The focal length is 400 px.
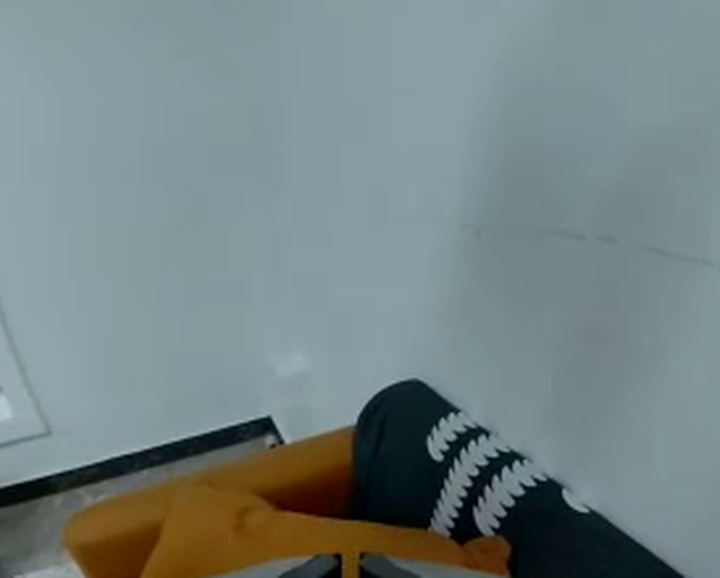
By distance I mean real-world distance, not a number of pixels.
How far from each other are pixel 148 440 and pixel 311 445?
95.4 cm

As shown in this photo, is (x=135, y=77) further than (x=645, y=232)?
Yes

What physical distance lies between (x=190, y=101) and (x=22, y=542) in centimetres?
158.9

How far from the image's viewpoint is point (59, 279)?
1091mm

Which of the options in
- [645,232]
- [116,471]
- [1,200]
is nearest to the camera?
[645,232]

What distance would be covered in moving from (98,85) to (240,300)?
839 mm

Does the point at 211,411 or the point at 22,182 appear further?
the point at 211,411

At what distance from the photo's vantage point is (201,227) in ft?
4.09

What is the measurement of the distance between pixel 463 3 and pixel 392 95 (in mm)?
189

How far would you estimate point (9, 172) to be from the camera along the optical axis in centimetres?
97.6

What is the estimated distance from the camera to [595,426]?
37.6 centimetres

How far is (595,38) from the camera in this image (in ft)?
1.06

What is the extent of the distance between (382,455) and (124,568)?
1.611 ft

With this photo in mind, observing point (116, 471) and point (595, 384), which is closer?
point (595, 384)

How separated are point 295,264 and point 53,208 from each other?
794 mm

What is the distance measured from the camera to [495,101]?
44.3cm

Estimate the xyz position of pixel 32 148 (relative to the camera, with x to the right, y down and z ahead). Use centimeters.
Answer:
(-98.9, -47.1, 99.6)

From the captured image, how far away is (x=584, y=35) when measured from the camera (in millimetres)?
330

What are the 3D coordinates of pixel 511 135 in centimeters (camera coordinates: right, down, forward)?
(17.0, -17.7, 43.5)

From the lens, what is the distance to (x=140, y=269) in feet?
3.92

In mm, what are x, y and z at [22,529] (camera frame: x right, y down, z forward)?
(-1203, 809, 962)

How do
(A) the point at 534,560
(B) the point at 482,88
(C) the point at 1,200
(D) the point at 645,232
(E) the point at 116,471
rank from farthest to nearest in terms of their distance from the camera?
(E) the point at 116,471 → (C) the point at 1,200 → (B) the point at 482,88 → (A) the point at 534,560 → (D) the point at 645,232

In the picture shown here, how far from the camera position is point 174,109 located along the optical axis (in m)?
1.15
